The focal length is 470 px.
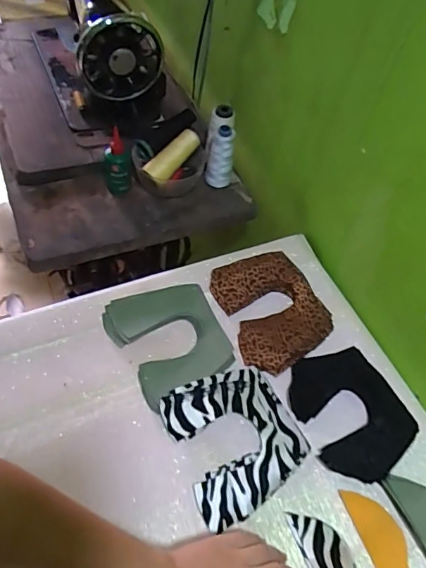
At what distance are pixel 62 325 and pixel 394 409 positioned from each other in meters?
0.436

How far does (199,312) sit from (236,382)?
0.112 m

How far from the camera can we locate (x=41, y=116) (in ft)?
2.837

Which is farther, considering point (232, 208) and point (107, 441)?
point (232, 208)

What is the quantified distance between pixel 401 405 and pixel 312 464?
13.3 cm

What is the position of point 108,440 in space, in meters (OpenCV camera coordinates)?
(-0.123, 0.184, 0.566)

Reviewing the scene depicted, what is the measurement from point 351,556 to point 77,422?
0.341 metres

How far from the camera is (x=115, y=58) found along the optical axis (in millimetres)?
721

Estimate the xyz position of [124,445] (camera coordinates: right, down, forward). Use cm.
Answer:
(-10.4, 18.9, 56.4)

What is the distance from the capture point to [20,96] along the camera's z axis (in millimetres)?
880

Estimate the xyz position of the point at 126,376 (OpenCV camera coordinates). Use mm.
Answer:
(-111, 118, 611)

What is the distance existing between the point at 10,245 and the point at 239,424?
122.3 centimetres

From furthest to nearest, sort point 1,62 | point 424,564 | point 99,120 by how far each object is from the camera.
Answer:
point 1,62 > point 99,120 > point 424,564

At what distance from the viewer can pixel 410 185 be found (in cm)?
55.7

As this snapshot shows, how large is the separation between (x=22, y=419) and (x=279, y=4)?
65.9 centimetres

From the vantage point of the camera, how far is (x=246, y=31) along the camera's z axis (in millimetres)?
794

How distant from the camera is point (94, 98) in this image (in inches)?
32.88

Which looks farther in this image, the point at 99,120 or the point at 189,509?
the point at 99,120

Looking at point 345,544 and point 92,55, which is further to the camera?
point 92,55

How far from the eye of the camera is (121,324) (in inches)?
24.98

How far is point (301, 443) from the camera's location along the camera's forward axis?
578 millimetres

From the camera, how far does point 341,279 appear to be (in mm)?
754

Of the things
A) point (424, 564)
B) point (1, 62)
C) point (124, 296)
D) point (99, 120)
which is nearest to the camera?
point (424, 564)
